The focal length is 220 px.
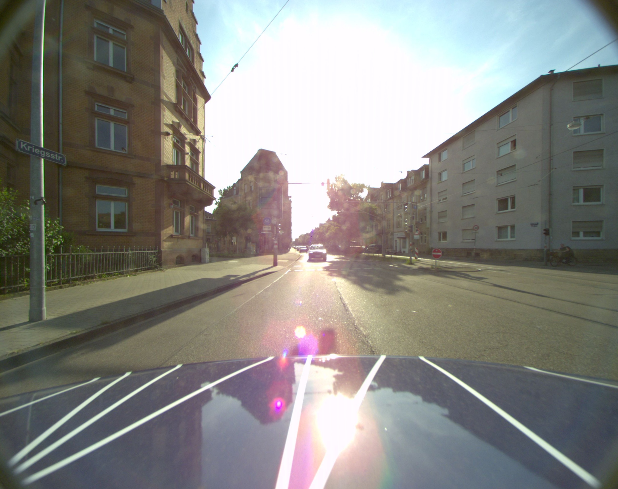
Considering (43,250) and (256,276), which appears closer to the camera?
(43,250)

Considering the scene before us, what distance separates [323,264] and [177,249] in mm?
9890

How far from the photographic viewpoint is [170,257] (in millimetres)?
11897

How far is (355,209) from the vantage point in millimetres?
31124

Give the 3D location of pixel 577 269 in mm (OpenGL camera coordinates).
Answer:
(18519, -1539, -15013)

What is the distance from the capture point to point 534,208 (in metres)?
19.2

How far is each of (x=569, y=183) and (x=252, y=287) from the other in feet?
87.5

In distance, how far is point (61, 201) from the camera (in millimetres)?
9042

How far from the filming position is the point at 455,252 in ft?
93.1

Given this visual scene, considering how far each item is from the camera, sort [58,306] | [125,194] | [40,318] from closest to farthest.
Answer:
[40,318] < [58,306] < [125,194]

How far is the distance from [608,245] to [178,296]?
1186 inches

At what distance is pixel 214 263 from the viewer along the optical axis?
53.1 ft

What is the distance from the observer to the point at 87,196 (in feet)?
31.1

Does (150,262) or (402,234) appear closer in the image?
(150,262)

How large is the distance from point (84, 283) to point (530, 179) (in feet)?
101

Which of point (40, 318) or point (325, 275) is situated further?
point (325, 275)

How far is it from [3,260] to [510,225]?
31.4 metres

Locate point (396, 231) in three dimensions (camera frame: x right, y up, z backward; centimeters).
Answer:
(1771, 326, -4442)

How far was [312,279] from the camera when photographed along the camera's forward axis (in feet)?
33.7

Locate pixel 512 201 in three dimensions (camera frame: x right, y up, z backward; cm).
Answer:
(1989, 449, -2134)

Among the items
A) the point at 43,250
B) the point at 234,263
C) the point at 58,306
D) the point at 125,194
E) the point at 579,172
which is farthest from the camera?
the point at 579,172

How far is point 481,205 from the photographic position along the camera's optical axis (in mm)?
24464

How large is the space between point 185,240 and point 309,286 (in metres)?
9.46
